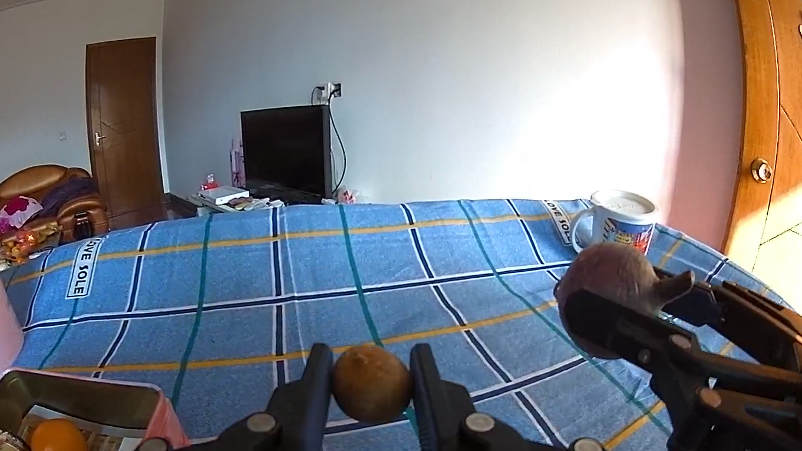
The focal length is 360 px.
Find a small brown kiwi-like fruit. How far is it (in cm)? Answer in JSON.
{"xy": [372, 385], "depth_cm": 10.5}
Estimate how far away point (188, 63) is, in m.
2.740
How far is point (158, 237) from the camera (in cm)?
35.5
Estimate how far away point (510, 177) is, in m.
1.203
